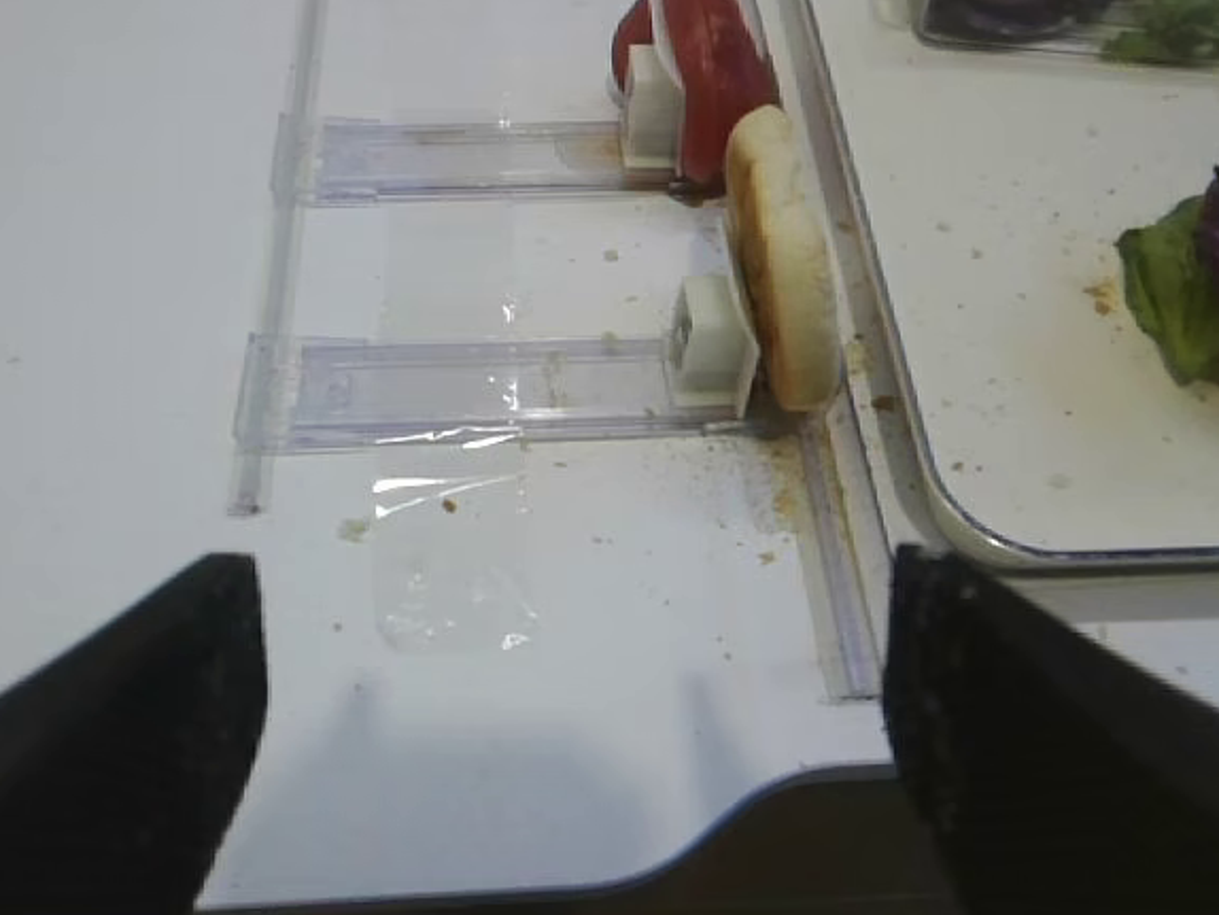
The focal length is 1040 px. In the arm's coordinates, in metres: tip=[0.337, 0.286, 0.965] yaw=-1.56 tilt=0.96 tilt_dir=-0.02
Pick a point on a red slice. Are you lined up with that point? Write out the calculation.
Red slice: at (725, 73)
Where the gripper would land if lowered vertically: (535, 856)
Offset right in the picture ≈ 0.056 m
Offset up in the picture ≈ 0.223 m
Picture right, in the arm's axes = (cos(yaw), sin(yaw)) = (cos(-1.56), sin(-1.56)) = (0.011, -1.000)
Picture up, in the arm's axes = (-sin(yaw), cos(yaw)) = (1.000, 0.011)
Move = offset right * picture right + offset up * picture up = 0.056 * (0.011, -1.000) + 0.223 * (1.000, 0.011) = (0.224, -0.054) m
New position = tip + move = (0.337, 0.286) + (0.224, -0.054) = (0.561, 0.232) m
Length of the move = sqrt(0.224^2 + (-0.054)^2) = 0.230 m
Lined up (within 0.02 m)? 0.230 >= 0.02, so no
